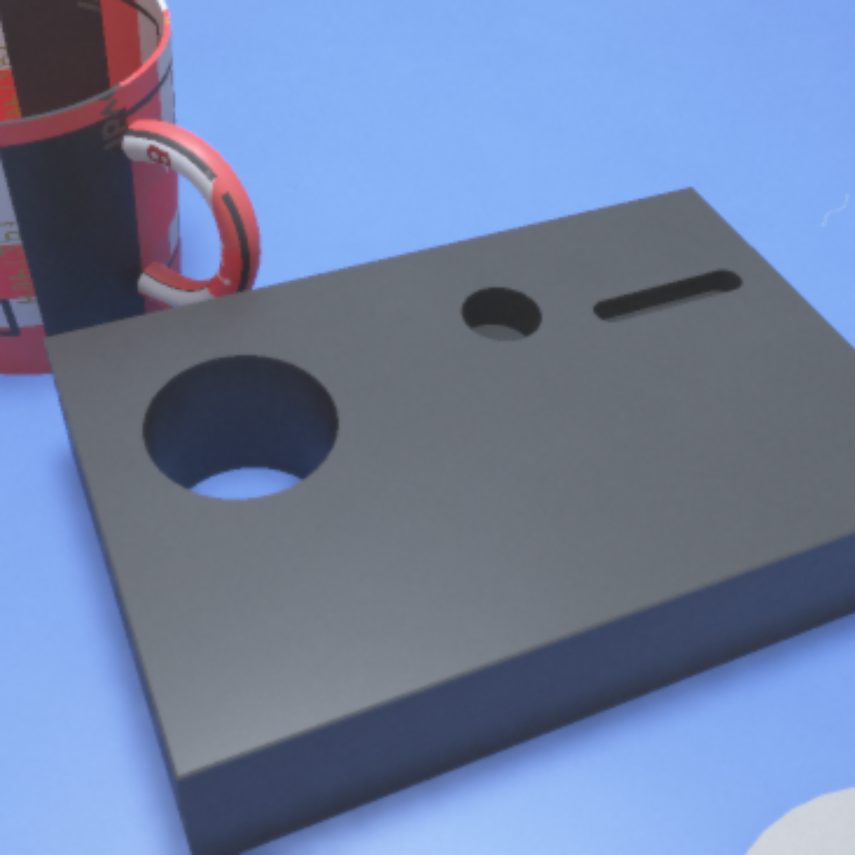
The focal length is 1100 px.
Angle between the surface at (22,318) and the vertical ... 4 degrees
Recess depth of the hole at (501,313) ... 1.3 cm
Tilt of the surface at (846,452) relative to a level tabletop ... 0 degrees
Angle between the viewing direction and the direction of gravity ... 43 degrees
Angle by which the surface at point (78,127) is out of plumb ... 3 degrees
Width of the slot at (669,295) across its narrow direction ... 0.8 cm
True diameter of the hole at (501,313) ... 2.0 cm
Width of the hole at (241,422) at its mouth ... 4.2 cm
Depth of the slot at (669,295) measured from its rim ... 0.7 cm
